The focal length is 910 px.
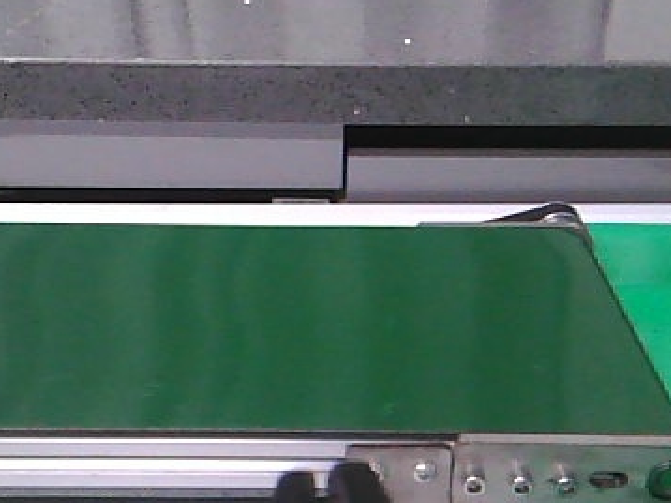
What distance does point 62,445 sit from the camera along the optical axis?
292 millimetres

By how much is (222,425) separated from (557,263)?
0.171 meters

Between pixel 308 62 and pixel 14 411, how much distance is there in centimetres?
32.5

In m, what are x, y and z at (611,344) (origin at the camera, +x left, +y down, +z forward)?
(-0.101, 0.034, 0.334)

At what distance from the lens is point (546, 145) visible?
0.607m

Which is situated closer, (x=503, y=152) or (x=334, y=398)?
(x=334, y=398)

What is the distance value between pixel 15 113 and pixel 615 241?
1.211 ft

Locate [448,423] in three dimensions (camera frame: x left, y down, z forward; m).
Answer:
(-0.036, 0.055, 0.293)

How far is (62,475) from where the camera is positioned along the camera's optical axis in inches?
11.58

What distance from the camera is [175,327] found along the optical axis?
0.346 m

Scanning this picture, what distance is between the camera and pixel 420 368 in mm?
320

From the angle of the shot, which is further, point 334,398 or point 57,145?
point 57,145

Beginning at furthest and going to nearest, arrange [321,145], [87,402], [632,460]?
1. [321,145]
2. [87,402]
3. [632,460]

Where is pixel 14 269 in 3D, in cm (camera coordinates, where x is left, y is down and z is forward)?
(13.5, 0.8, 38.7)

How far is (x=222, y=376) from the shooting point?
317 millimetres

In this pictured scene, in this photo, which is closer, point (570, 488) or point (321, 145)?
point (570, 488)

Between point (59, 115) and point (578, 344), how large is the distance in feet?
1.239

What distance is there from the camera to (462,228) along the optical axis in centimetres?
42.1

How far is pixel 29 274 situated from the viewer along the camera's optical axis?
15.10 inches

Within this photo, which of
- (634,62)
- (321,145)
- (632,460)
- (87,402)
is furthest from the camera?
(321,145)

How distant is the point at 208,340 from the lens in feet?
1.107

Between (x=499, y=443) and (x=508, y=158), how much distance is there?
35.1 cm

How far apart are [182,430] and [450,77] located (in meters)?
0.340
